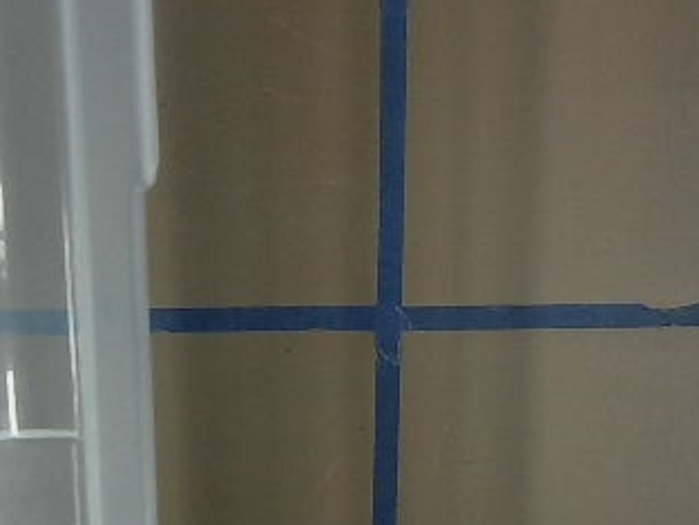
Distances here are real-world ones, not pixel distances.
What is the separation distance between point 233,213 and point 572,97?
0.138m

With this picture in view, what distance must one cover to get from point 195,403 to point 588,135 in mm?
187

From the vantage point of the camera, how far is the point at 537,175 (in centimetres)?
41.2

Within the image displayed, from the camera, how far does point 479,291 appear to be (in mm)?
417

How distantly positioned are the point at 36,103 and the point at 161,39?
0.172ft

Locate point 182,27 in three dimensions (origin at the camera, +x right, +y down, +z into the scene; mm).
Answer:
(-62, -87, 387)

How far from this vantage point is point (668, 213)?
421 millimetres

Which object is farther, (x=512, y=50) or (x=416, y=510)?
(x=416, y=510)

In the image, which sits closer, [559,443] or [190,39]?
[190,39]

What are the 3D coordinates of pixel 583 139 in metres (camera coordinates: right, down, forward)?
(0.091, -0.048, 0.412)

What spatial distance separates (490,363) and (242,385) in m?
0.101

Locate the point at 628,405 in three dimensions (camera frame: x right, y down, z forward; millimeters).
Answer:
(115, 59, 432)

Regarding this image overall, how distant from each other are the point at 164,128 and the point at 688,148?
0.205m

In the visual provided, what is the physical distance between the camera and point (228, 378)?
1.347 ft

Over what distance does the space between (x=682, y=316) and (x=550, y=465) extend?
81 mm

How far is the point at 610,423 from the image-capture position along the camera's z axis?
433mm

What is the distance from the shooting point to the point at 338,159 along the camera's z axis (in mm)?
402

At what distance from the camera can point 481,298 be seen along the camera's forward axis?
1.370 feet

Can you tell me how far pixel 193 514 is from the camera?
1.372 feet

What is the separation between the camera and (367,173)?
404 mm
